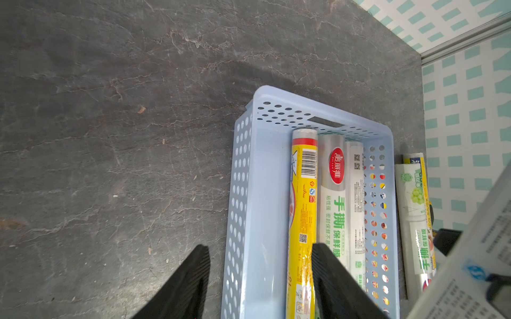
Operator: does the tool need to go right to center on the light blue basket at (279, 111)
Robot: Yes
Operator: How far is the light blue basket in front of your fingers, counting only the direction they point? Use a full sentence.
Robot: The axial distance from the jaws to the light blue basket is 0.153 meters.
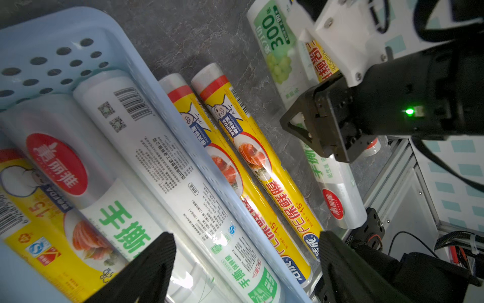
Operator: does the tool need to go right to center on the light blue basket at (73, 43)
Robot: No
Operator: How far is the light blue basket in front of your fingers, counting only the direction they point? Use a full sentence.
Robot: The axial distance from the jaws to the light blue basket is 0.065 meters.
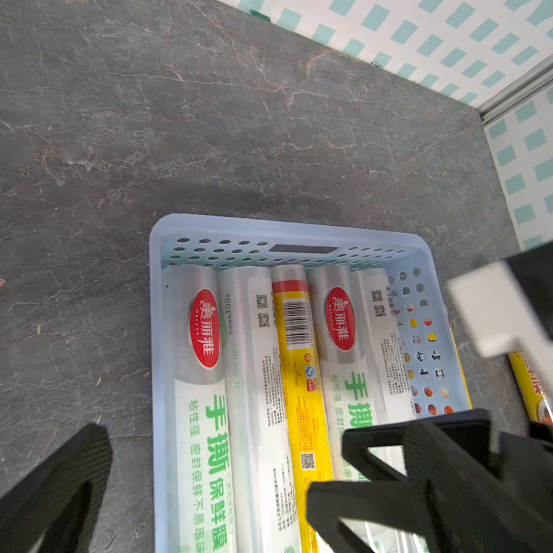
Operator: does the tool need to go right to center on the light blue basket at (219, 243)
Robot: No
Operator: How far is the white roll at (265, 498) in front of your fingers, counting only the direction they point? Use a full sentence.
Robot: The axial distance from the jaws to the white roll at (265, 498) is 0.058 meters.
